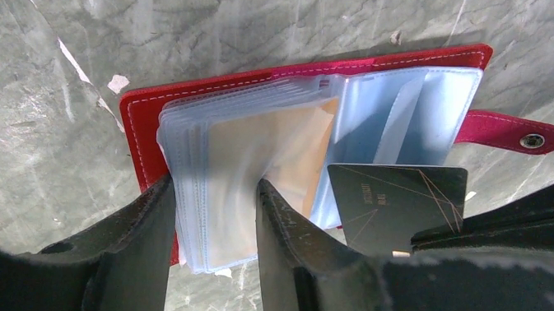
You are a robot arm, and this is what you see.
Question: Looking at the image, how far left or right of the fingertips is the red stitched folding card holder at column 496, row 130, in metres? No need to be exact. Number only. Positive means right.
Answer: 0.15

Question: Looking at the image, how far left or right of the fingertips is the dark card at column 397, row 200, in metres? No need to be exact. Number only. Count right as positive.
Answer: 0.08

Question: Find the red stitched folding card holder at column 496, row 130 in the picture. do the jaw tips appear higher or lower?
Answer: lower

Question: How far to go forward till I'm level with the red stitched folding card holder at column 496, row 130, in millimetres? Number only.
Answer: 43

